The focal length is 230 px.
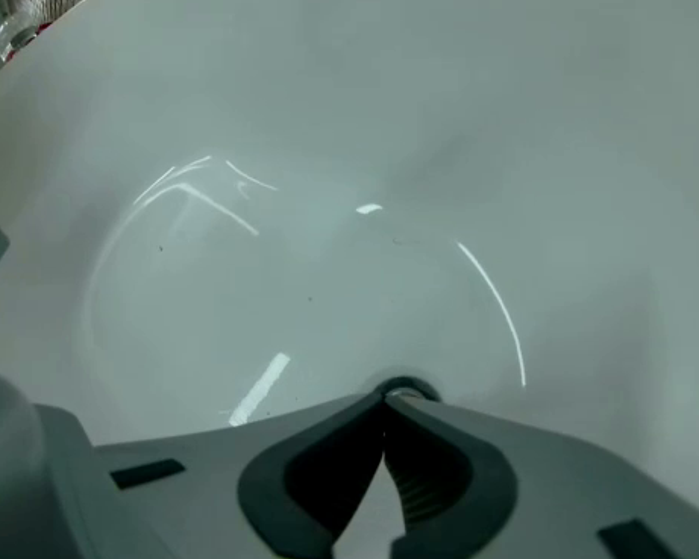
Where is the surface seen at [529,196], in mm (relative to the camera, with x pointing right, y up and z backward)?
(152, 73, -154)

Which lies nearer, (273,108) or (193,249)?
(273,108)

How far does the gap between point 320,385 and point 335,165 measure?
237 millimetres

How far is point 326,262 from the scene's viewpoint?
0.817ft

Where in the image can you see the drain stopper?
[408,390]

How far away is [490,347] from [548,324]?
62mm

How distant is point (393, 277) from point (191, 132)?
40.8 cm

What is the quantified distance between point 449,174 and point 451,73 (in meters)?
0.093

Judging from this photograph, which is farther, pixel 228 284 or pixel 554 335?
pixel 228 284

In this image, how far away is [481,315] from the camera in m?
0.193

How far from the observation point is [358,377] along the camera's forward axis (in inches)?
8.99

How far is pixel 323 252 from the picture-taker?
0.823ft

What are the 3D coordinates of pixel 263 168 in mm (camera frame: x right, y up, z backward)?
(-114, 142, -276)

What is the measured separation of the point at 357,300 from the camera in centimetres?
23.5

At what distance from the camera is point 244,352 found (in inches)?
10.50

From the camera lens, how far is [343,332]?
0.237m

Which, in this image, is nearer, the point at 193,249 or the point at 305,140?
the point at 305,140

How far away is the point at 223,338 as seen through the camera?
0.278 meters
